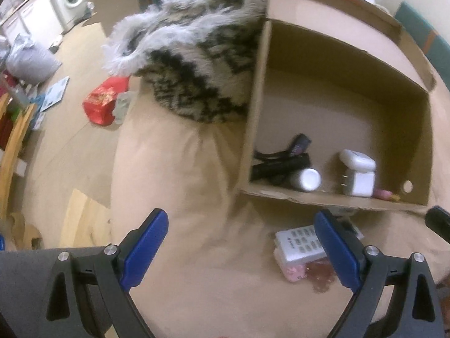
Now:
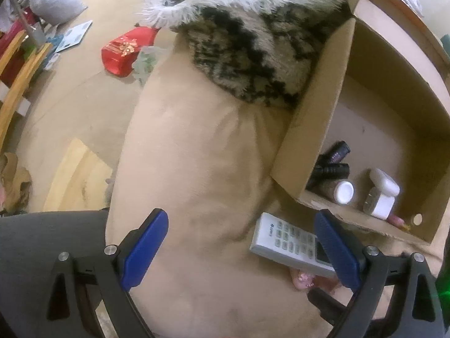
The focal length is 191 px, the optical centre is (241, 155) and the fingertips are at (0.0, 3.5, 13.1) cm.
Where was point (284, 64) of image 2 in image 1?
[225, 81]
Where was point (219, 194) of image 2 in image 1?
[195, 206]
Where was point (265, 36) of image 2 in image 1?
[203, 63]
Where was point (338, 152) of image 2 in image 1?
[298, 144]
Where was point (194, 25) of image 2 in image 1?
[148, 68]
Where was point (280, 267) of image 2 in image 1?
[267, 263]
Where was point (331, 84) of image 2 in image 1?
[256, 85]
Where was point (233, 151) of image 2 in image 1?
[200, 168]
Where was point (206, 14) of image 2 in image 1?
[154, 57]
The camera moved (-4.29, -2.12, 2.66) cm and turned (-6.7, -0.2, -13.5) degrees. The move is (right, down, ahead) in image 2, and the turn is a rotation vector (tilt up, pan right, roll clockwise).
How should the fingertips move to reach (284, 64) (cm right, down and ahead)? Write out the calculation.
Same point in image 1: (225, 81)
Lens distortion: too large to triangulate
Estimated depth ≈ 19.6 cm
Right of the camera ≈ 4.9 cm
Down from the camera ≈ -10.4 cm
From the fingertips = (right, down, depth) − fingertips = (4.9, -10.4, 19.6) − (0.0, 3.5, 13.1) = (4.9, -13.9, 6.5) cm
If I closed now, would that point be between the fingertips? no
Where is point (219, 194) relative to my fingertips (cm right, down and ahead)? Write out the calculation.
Same point in image 1: (195, 206)
Lens distortion: too large to triangulate
Estimated depth ≈ 20.7 cm
Right of the camera = (x − centre x) × depth / focal length = (219 − 241) × 20.7 / 191 = -2.4 cm
Down from the camera = (y − centre y) × depth / focal length = (194 − 155) × 20.7 / 191 = 4.2 cm
From the fingertips = (right, down, depth) − fingertips = (-2.4, 4.2, 20.7) − (0.0, 3.5, 13.1) = (-2.4, 0.7, 7.6) cm
If I closed now, would that point be between the fingertips? no
